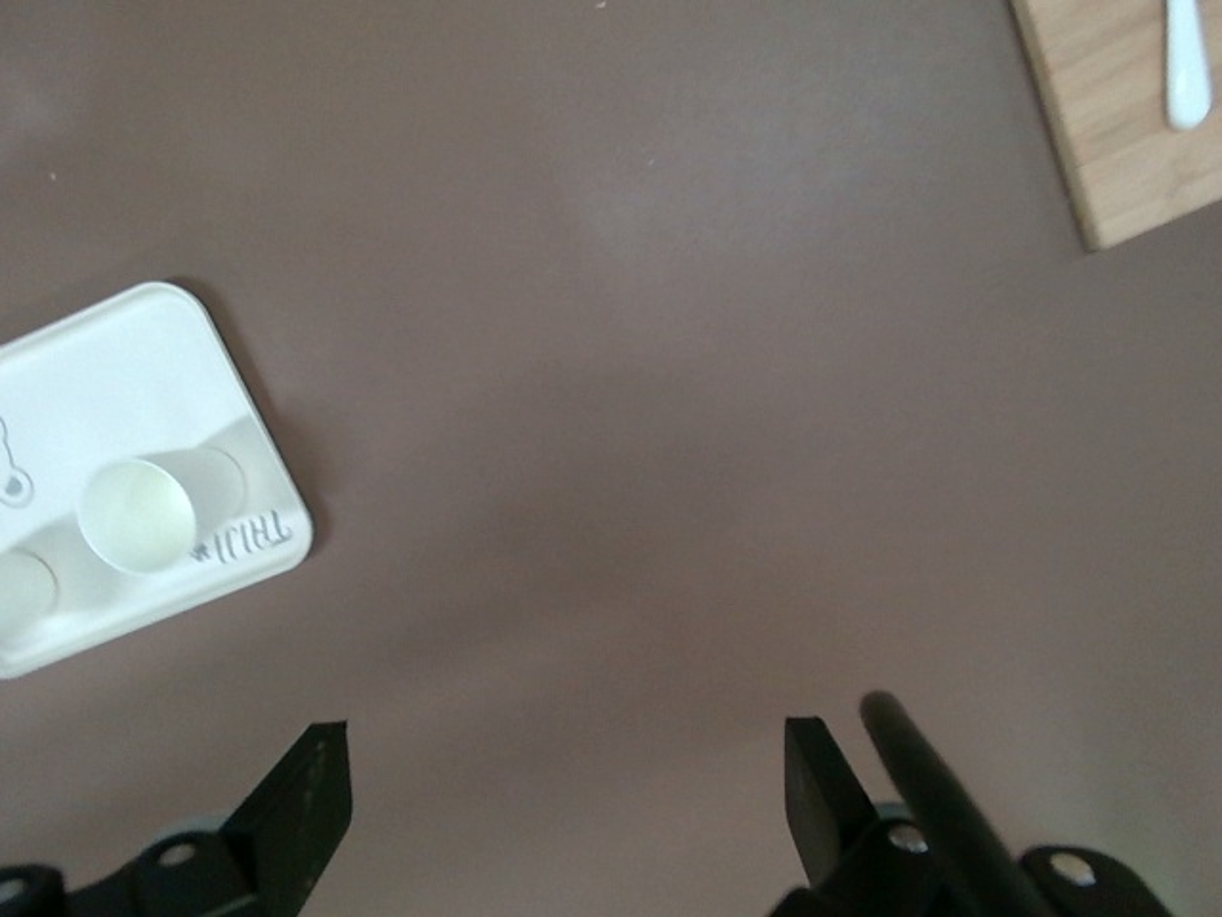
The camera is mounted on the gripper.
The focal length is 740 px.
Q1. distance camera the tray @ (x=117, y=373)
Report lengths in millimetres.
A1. Approximately 519 millimetres.

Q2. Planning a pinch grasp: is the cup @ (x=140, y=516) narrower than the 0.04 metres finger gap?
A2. nope

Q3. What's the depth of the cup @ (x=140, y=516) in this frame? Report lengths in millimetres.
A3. Depth: 483 millimetres.

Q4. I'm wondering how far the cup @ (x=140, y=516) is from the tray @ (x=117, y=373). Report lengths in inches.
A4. My estimate is 4.4 inches.

